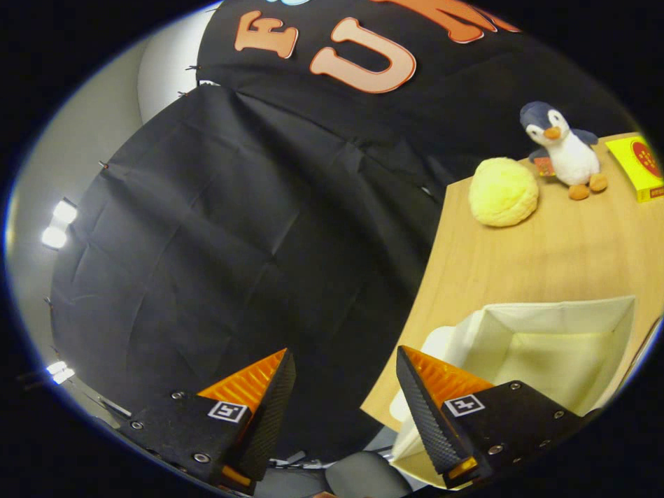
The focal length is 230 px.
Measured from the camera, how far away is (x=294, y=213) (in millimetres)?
841

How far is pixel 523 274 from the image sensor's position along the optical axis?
31.3cm

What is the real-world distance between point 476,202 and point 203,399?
1.697 feet

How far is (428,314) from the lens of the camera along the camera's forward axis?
491 mm

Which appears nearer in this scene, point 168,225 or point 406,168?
point 168,225

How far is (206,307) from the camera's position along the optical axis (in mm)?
706

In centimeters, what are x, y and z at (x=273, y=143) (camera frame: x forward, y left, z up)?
(84.3, 24.4, 50.4)

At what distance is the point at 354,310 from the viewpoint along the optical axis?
0.859 metres

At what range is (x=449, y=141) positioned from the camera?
633 millimetres

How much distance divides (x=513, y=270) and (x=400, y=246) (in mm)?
598

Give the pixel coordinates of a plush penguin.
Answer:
(565,151)

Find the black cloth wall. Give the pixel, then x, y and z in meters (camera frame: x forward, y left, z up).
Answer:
(235, 227), at (0.781, 0.351, 0.091)

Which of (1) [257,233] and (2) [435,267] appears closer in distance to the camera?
(2) [435,267]

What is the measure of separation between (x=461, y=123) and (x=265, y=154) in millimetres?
730

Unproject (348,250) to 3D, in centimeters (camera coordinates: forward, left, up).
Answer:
(88.4, -6.2, -0.4)

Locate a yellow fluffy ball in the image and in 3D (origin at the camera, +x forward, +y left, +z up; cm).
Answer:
[504,192], at (33.1, -32.1, 12.6)

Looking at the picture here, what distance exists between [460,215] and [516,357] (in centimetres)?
44.2

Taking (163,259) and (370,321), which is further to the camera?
(370,321)

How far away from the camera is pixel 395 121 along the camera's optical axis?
2.200 ft

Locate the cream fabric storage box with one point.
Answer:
[591,313]

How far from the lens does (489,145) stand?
536 millimetres

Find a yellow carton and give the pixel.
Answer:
(639, 167)

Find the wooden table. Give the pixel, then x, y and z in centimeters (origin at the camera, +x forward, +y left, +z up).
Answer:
(535,263), at (29.6, -37.1, -2.5)
